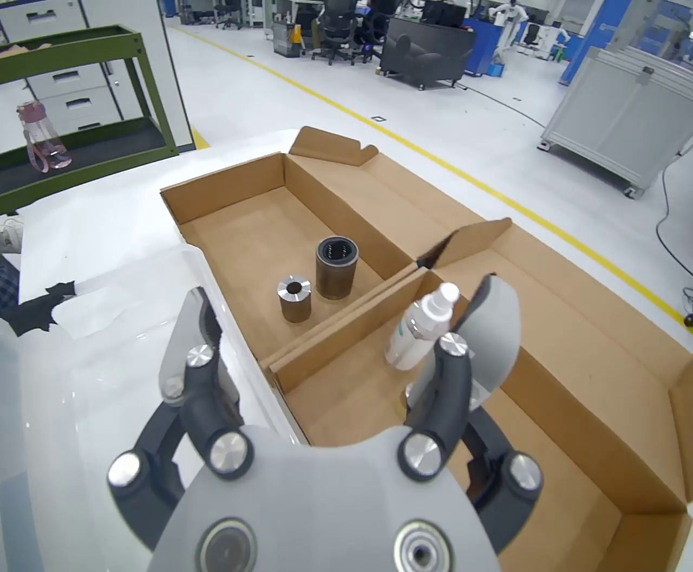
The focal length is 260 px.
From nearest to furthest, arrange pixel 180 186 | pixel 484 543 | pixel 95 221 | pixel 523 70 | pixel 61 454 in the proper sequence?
pixel 484 543
pixel 61 454
pixel 180 186
pixel 95 221
pixel 523 70

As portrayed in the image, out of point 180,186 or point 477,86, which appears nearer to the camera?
point 180,186

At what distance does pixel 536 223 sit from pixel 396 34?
3079 mm

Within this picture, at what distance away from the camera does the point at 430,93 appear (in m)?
3.129

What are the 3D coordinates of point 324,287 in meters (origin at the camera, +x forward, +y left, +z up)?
(0.337, 0.015, -0.015)

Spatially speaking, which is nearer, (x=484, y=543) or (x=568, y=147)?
(x=484, y=543)

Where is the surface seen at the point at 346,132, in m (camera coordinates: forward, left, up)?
(2.119, -0.093, 1.181)

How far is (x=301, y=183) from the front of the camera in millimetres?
451

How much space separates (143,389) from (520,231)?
0.584 metres

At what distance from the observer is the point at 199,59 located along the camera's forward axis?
3317 mm

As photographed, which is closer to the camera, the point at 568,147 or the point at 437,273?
the point at 437,273

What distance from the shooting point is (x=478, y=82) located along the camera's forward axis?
150.61 inches

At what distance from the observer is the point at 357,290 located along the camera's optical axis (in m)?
0.362

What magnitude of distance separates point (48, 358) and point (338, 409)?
32.6cm

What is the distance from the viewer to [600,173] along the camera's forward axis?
217.5 cm

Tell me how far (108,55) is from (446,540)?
107.3 centimetres

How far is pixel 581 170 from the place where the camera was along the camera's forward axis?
2148mm

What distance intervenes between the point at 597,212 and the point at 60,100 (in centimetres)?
339.8

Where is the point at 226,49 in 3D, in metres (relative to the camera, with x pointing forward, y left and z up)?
(3.735, 1.631, 3.429)

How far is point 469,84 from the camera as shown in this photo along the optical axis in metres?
3.629

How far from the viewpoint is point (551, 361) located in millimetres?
248

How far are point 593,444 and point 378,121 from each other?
265.9cm

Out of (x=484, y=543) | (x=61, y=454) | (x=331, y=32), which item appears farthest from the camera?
(x=331, y=32)
